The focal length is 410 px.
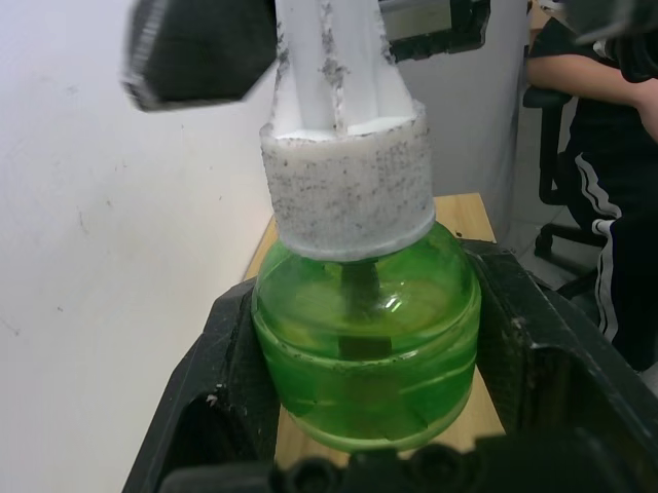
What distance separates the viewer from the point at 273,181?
0.061 metres

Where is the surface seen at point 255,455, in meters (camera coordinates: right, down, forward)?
(-0.012, 0.035, 0.066)

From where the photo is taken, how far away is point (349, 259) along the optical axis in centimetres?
6.1

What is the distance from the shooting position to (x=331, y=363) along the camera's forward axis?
65 mm

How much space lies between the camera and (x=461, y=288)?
0.069m

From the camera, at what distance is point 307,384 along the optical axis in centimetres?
6.8

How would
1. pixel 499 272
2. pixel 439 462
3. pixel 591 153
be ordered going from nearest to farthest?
pixel 439 462 < pixel 499 272 < pixel 591 153

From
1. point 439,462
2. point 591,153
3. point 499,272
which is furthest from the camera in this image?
point 591,153

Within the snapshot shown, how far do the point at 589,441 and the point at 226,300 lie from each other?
0.063 m

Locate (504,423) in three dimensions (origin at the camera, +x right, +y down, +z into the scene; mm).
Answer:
(31, 31, 71)

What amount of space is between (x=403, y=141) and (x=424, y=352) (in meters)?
0.033

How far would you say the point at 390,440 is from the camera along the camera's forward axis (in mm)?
73

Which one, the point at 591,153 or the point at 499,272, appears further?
the point at 591,153

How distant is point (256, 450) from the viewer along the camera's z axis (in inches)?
2.61

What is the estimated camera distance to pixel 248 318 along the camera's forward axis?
7.4 centimetres

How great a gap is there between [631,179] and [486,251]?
104.1 cm

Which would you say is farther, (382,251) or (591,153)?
(591,153)

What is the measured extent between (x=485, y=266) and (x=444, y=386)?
23mm

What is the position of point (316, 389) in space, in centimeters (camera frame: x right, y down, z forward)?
(-0.2, 2.4, 6.8)

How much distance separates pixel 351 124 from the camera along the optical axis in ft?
0.187
